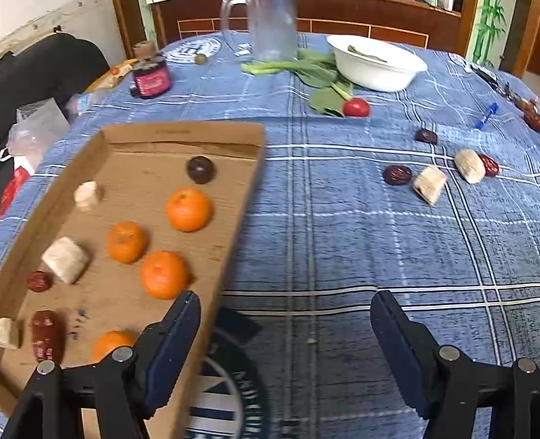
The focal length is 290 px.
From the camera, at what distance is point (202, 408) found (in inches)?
5.76

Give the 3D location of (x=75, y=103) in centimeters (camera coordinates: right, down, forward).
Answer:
(-71.2, -41.3, 81.0)

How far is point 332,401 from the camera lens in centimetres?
14.5

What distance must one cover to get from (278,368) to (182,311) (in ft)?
0.315

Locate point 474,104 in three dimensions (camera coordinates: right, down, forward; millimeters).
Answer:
(332, -189, 357)

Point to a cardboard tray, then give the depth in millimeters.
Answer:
(137, 145), 299 millimeters

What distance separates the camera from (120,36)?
3.930 feet

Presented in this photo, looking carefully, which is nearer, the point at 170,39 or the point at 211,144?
the point at 211,144

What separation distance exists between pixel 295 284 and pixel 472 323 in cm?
13.6

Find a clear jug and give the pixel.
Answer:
(270,23)

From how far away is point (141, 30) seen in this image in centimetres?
116.5

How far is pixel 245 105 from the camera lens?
35.2cm

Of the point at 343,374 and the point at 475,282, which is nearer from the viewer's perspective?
the point at 343,374

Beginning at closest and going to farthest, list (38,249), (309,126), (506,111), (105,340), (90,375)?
(90,375) < (105,340) < (38,249) < (309,126) < (506,111)

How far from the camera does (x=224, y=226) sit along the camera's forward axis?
0.231 meters

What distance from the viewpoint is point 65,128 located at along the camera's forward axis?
644 millimetres

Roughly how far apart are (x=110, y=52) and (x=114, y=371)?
1.650 m

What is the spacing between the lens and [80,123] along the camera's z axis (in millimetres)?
360

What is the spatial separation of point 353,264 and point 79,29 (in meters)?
1.634

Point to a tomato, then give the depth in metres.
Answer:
(356, 107), 0.303 metres

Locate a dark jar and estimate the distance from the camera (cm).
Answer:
(152, 76), 37.6 cm
